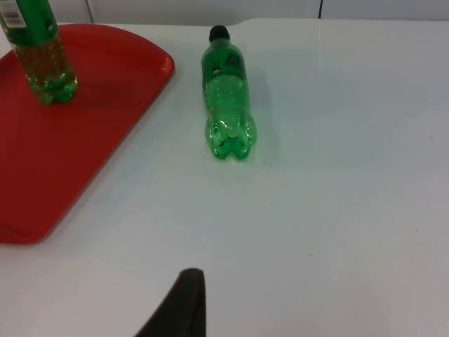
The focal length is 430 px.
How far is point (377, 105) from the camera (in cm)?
56.4
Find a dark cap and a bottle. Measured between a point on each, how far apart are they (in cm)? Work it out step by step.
Dark cap: pixel (219, 31), depth ≈ 62.1 cm
Bottle: pixel (229, 126), depth ≈ 47.8 cm
Offset across the image ≈ 15.5 cm
Depth offset = 62.1 - 47.8 = 14.3 cm
Distance = sqrt(offset across the image^2 + depth offset^2) = sqrt(15.5^2 + 14.3^2) = 21.1 cm
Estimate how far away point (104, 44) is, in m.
0.664
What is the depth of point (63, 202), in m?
0.477
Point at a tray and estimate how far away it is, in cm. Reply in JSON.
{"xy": [55, 145], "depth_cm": 54.0}
